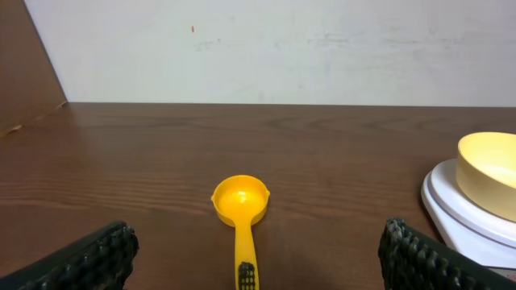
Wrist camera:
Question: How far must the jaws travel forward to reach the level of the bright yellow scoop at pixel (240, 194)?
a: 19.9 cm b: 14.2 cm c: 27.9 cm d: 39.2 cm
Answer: a

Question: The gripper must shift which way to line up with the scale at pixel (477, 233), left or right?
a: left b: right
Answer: b

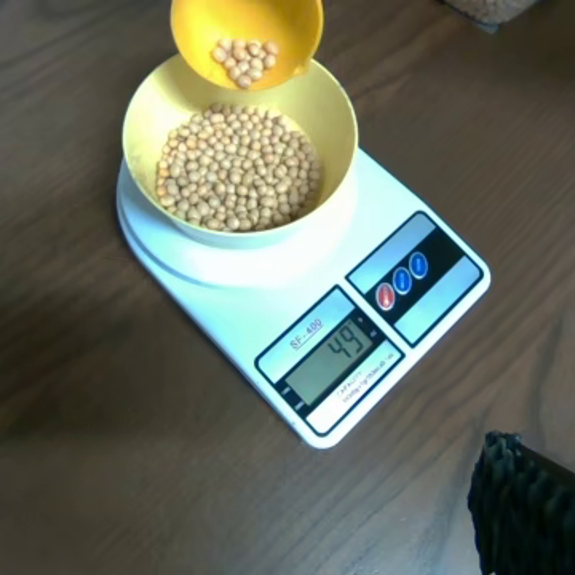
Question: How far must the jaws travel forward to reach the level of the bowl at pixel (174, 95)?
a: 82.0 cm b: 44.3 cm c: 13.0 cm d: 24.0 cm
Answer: d

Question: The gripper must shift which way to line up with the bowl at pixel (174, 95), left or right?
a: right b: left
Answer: b

